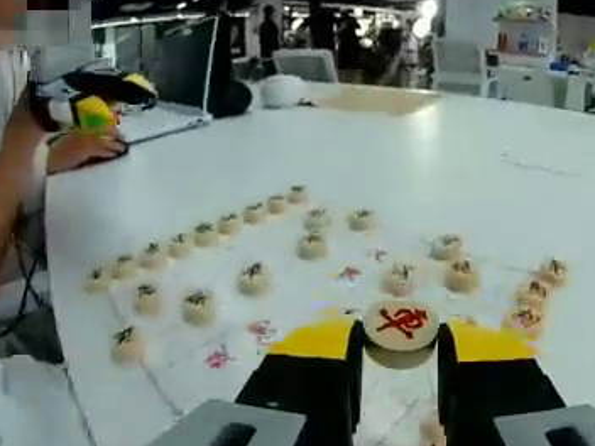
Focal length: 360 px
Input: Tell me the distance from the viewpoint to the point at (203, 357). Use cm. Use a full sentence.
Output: Relative to the camera, the point at (203, 357) sits at a depth of 21.8 centimetres.
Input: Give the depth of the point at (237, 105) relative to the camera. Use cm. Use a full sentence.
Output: Measured from the camera, the point at (237, 105) is 90.9 centimetres away.
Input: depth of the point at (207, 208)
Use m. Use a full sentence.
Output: The camera sees the point at (207, 208) at a depth of 0.417 metres.
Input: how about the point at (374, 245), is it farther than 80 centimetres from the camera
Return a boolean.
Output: false
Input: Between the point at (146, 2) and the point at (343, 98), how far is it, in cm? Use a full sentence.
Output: Going straight from the point at (343, 98) to the point at (146, 2) covers 577.6 centimetres.
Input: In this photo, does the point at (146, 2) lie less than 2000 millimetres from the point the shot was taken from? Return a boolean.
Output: false
